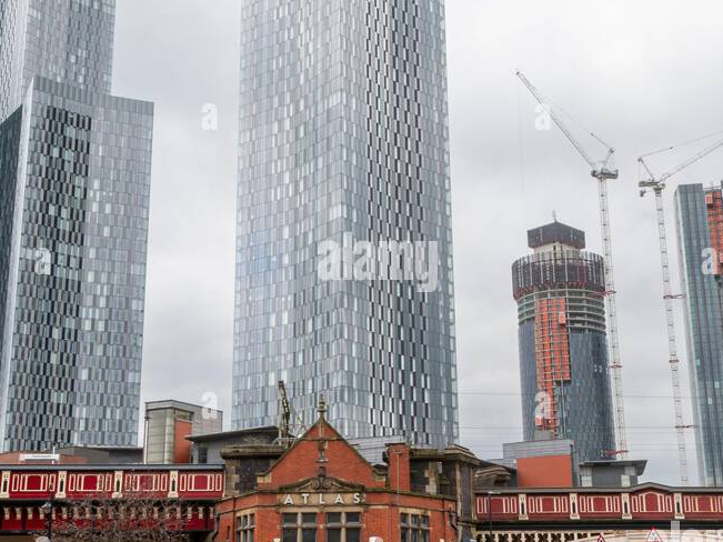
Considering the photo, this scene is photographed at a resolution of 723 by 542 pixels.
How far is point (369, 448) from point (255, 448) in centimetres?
2487

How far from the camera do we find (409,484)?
5071 centimetres

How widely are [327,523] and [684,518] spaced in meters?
22.6

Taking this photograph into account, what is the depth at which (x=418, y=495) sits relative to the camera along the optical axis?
4975 centimetres

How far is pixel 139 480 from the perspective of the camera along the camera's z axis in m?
51.8

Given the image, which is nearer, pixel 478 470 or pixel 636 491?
pixel 636 491

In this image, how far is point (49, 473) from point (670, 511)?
3607 centimetres

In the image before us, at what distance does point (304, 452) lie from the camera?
161ft

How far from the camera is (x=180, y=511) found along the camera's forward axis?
5142 cm

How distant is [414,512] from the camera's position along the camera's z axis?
49.5 m

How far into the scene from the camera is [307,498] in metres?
47.8

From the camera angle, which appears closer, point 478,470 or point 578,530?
point 578,530

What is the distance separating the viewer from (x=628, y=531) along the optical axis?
5477 cm

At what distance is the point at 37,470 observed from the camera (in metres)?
51.6

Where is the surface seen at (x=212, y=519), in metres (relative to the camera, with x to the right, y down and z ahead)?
(-8.43, 14.10, 52.42)

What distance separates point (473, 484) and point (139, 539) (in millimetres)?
21995

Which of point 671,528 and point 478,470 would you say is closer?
point 671,528

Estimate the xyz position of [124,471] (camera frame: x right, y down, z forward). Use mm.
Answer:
(-13203, 11239, 51889)

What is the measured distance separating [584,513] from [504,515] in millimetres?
4902

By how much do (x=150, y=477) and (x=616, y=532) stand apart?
1089 inches

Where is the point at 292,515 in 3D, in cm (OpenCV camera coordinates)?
(-355, 1269, 4774)
